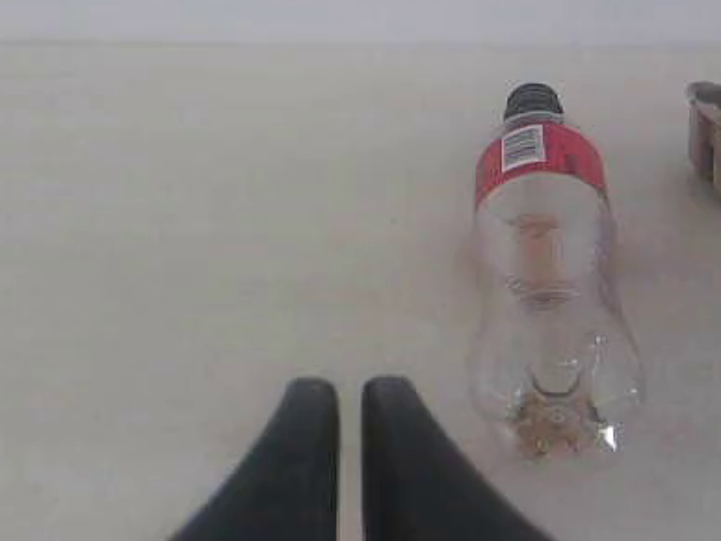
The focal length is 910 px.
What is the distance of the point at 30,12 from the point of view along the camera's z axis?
2.233 ft

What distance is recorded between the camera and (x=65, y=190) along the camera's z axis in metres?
0.51

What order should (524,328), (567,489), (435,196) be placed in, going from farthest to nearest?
1. (435,196)
2. (524,328)
3. (567,489)

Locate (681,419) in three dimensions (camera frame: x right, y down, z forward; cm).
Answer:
(12.7, 5.9, 36.8)

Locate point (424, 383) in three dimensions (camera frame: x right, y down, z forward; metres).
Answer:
(0.027, 0.047, 0.384)

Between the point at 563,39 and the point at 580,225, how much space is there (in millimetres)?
301

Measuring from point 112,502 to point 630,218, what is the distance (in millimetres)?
299

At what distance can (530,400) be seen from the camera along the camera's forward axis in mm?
370

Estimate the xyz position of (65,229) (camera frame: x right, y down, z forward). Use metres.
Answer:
(-0.155, -0.022, 0.480)

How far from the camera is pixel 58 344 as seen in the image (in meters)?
0.41

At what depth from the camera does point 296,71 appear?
25.25 inches

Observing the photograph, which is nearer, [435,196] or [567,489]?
[567,489]

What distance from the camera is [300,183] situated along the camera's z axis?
0.52 metres

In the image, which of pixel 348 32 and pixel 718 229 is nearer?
pixel 718 229

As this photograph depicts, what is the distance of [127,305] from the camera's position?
0.43m

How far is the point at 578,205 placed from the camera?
39.6cm

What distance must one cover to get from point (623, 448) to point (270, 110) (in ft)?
1.09

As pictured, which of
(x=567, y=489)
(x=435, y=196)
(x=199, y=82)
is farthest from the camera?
(x=199, y=82)

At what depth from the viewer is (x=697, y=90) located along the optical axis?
0.49 meters

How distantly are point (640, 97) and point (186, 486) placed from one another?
410 millimetres

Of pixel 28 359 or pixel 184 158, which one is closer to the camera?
pixel 28 359

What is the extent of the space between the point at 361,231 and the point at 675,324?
0.16 m

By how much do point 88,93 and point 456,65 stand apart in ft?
0.84
